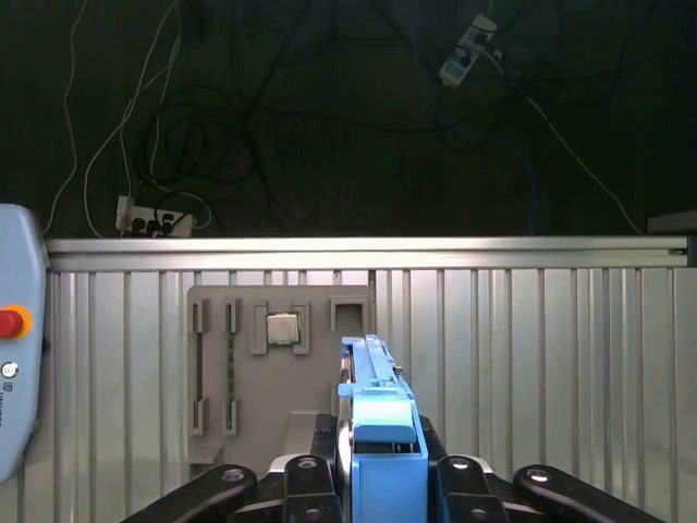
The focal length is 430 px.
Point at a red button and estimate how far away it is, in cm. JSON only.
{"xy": [11, 318], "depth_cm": 43.1}
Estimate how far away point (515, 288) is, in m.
0.50
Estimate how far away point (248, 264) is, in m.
0.49
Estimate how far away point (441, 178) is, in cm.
134.5
